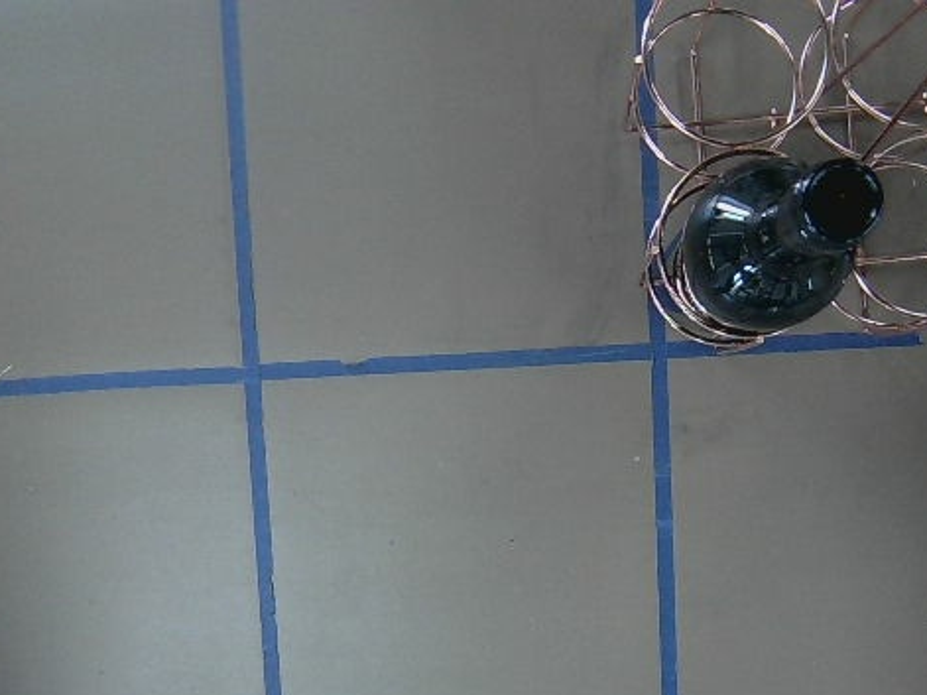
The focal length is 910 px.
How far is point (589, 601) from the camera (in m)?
0.555
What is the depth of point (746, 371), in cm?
54.1
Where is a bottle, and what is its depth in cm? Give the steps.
Pixel: (766, 254)
Edge pixels: (700, 199), (849, 273)
Size in the image = √((849 − 700)² + (273 − 199)²) = 166 px
True size ≈ 7.0 cm
Distance = focal length × true size ÷ size in the image = 910 × 7.0 ÷ 166 = 38.4 cm
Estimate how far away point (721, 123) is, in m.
0.529
